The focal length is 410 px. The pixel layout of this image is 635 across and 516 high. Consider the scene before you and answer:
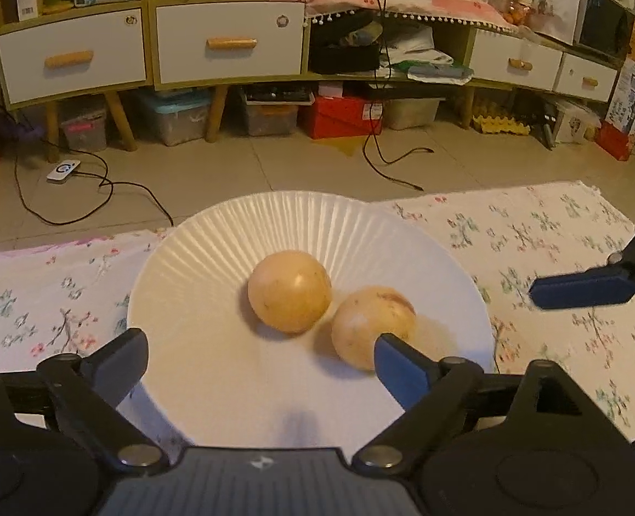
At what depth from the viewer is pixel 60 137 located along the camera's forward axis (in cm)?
91.1

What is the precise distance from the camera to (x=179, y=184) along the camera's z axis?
2.953 ft

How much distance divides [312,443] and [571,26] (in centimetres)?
162.2

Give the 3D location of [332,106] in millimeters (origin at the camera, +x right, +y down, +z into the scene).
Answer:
(49, -415, 1072)

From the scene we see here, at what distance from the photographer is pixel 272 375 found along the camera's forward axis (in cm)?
22.4

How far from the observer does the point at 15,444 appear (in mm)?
50

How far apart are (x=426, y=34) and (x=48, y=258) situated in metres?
1.170

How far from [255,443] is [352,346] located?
7.5 cm

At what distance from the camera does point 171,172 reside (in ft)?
3.051

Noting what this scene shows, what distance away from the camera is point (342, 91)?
1074 mm

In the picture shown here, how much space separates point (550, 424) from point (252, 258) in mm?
227

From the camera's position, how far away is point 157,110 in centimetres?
94.1

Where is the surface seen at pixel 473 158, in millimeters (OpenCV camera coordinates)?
(490, -299, 1177)

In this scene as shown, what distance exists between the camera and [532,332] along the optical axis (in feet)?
0.907

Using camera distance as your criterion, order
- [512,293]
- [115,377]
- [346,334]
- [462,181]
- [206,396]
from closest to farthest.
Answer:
1. [115,377]
2. [206,396]
3. [346,334]
4. [512,293]
5. [462,181]

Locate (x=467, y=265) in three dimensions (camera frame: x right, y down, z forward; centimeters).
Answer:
(12.4, 0.7, 32.2)

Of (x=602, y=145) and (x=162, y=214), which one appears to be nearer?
(x=162, y=214)

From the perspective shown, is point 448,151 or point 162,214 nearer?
point 162,214

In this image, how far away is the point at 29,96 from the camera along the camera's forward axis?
73.9 cm

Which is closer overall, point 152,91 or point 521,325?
point 521,325

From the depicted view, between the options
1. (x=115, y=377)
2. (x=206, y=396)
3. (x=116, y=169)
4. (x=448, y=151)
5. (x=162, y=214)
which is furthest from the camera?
(x=448, y=151)

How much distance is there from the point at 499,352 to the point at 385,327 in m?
0.107

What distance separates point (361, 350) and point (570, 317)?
0.203 m
